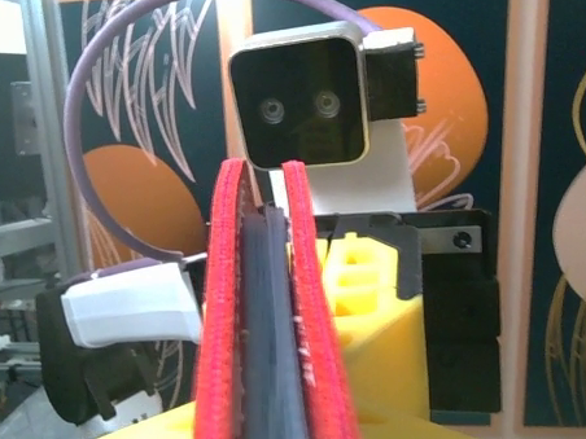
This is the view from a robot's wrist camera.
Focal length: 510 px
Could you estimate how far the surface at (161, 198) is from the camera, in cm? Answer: 69.8 centimetres from the camera.
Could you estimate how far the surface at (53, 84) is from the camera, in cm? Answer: 65.1 centimetres from the camera.
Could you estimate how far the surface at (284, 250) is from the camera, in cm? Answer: 8.6 centimetres from the camera.
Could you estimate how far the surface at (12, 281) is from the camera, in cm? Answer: 85.3 centimetres from the camera.
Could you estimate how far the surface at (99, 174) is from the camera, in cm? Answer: 69.7 centimetres from the camera.
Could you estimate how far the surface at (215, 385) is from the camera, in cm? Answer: 6.3 centimetres from the camera.
